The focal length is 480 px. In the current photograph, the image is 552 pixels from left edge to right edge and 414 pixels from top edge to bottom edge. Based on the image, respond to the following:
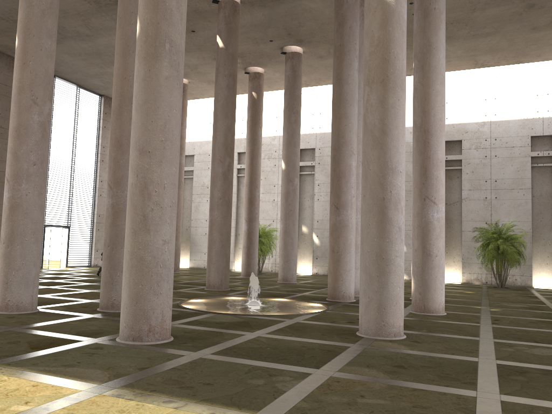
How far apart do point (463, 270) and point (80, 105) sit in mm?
23054

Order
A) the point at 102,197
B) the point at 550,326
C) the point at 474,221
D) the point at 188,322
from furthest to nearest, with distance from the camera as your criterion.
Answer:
1. the point at 102,197
2. the point at 474,221
3. the point at 550,326
4. the point at 188,322

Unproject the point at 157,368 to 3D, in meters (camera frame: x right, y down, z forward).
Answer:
(-1.46, 1.99, 5.88)

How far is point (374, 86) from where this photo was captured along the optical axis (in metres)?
8.79

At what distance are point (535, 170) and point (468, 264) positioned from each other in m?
5.62

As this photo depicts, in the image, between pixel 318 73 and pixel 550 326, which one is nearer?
pixel 550 326

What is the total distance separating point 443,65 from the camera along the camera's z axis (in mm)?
12374

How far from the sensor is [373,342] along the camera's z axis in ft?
26.4

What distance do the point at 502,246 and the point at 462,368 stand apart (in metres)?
16.6

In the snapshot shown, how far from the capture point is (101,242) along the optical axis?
29.1m

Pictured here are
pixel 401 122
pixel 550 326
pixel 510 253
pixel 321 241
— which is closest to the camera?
pixel 401 122

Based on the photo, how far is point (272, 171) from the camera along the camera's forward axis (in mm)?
28904

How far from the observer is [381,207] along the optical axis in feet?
28.0

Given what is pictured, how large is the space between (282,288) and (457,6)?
12216 millimetres

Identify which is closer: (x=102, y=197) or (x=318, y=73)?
(x=318, y=73)

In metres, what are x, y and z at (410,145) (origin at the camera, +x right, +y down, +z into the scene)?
(7.25, -3.30, 25.78)

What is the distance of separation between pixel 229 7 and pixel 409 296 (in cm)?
1197

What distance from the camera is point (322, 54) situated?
22206mm

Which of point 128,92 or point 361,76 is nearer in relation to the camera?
point 128,92

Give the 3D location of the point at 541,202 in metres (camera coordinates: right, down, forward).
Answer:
(12.91, -0.22, 23.25)

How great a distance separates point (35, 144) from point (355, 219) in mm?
8859

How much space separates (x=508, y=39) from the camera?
19976mm

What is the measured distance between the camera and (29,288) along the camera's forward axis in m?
10.1
